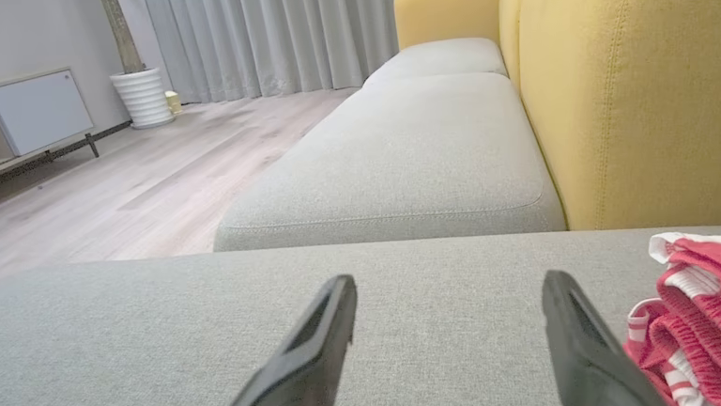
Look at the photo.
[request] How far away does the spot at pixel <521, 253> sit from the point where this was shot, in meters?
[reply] Roughly 0.444m
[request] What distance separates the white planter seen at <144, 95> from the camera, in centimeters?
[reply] Roughly 356.6cm
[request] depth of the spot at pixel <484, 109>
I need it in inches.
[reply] Roughly 42.5in
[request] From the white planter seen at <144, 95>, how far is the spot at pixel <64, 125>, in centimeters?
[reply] Roughly 87.7cm
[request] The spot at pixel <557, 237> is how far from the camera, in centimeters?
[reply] Roughly 47.6cm
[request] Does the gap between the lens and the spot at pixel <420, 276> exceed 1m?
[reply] Nope
